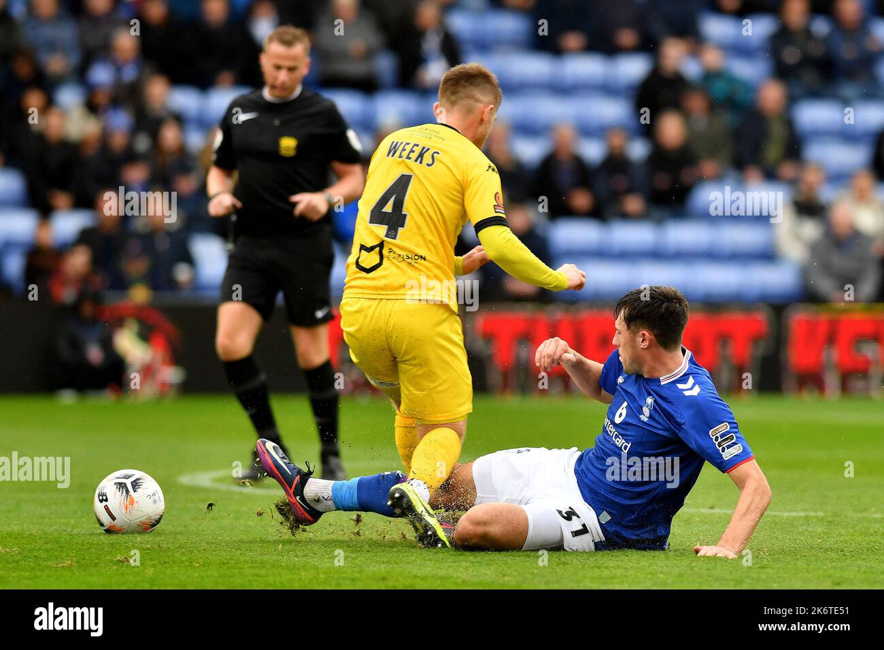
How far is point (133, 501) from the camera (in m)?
5.67
